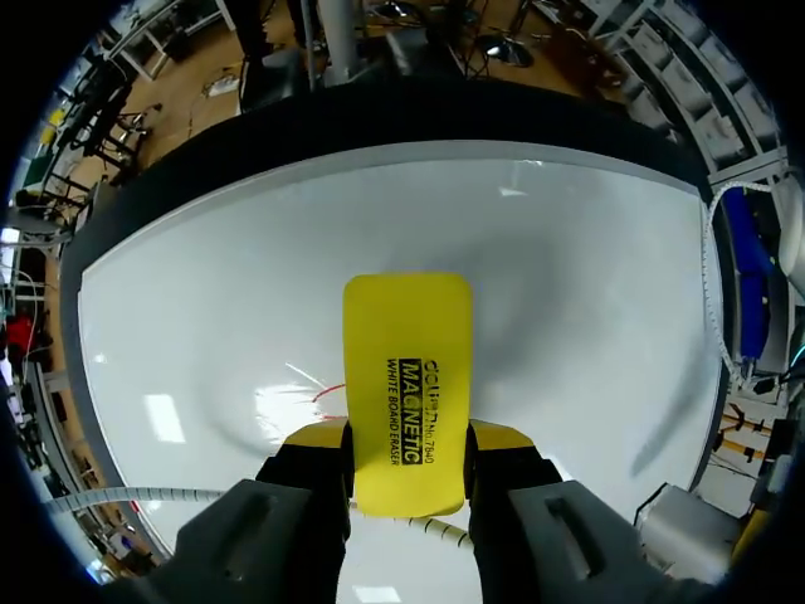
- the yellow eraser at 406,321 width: 44mm
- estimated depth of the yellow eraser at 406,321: 90mm
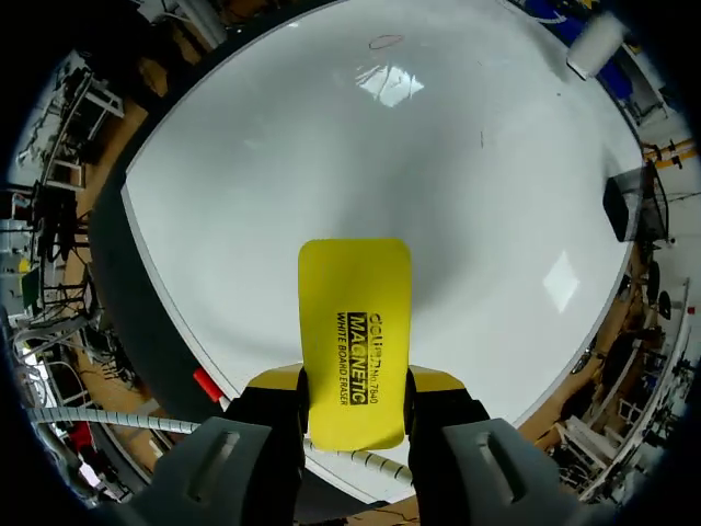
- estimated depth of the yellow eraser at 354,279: 91mm
